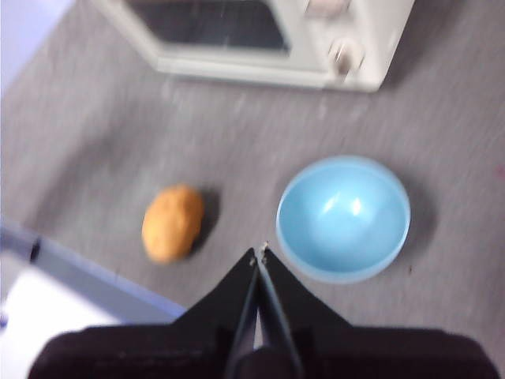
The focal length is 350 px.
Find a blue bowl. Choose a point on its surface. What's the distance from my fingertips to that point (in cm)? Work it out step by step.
Where the fingertips would meet: pixel (258, 257), depth ≈ 13.4 cm
Blue bowl: pixel (344, 209), depth ≈ 37.8 cm
Forward = object depth − fingertip depth = 37.8 − 13.4 = 24.4 cm
Right of the fingertips ≈ 9.1 cm
Down from the fingertips ≈ -0.3 cm
Straight-line distance = √(forward² + right² + down²) = √(24.4² + 9.1² + (-0.3)²) = 26.0 cm
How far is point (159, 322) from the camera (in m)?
0.411
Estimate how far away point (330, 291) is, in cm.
36.0
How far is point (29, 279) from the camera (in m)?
0.510
